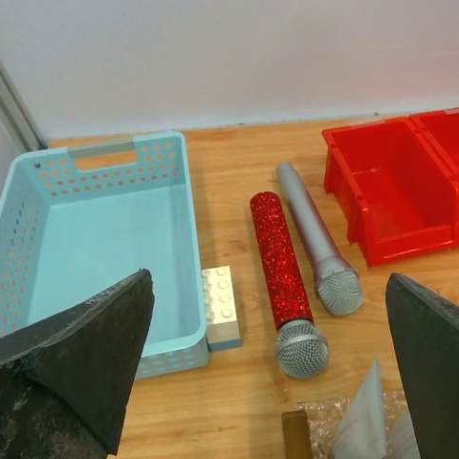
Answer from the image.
**Distance, please: fingertips to the red glitter microphone @ column 300, row 339. (in cm) Number only.**
24.4

**How far apart are the jaw tips and the grey microphone @ column 340, row 291 in cm? Number only.**
28.4

**8 cm forward along the gripper axis — would that still leave it short of the white toy brick @ column 219, row 294? Write 1 for yes and 0 for no.**
1

